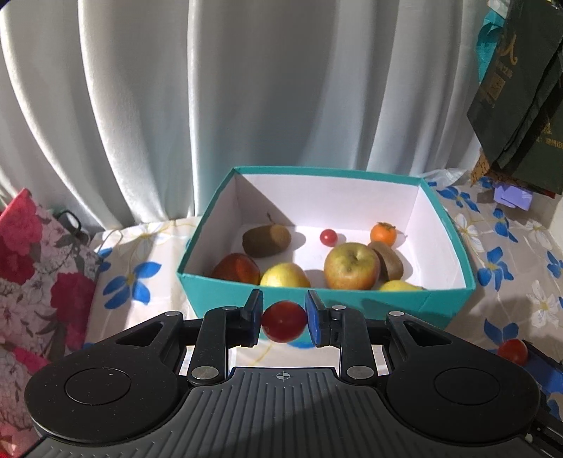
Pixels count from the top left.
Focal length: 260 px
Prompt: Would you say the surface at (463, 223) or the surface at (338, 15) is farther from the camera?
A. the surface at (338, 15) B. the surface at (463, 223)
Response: B

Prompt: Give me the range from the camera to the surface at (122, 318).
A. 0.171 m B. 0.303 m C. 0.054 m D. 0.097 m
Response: B

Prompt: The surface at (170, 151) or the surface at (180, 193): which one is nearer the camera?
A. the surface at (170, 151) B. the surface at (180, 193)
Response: A

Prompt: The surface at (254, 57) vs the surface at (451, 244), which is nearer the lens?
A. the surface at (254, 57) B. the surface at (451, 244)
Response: B

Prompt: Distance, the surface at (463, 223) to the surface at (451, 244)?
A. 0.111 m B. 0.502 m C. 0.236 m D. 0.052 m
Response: C

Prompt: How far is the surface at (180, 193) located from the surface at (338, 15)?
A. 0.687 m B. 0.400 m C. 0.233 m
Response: B

